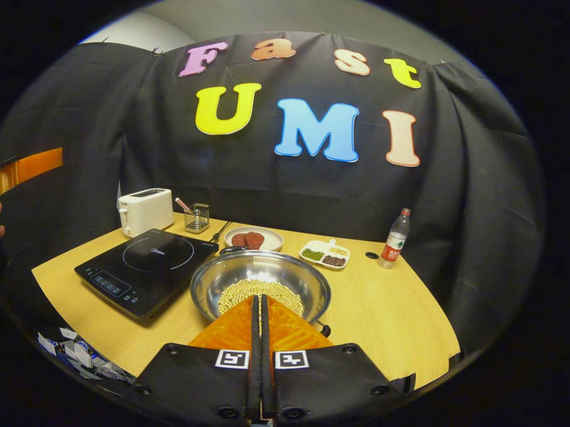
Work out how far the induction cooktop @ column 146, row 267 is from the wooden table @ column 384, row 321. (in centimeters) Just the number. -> 56.4
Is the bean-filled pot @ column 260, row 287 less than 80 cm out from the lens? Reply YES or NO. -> YES
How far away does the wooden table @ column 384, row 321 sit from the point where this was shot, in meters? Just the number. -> 0.331
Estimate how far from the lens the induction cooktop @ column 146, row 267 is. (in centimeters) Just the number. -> 32.6
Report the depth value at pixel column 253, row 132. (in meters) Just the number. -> 0.764
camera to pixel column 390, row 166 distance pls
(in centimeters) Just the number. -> 73.7
